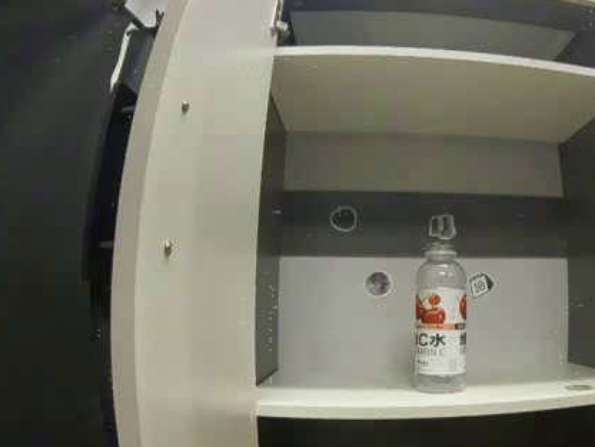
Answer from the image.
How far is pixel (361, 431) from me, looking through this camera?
roughly 64.9 centimetres

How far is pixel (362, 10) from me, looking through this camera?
roughly 64.0 centimetres

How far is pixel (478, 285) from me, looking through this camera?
roughly 68.2 centimetres

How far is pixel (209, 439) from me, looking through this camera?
roughly 28.9 centimetres

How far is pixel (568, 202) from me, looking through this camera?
roughly 66.0 centimetres

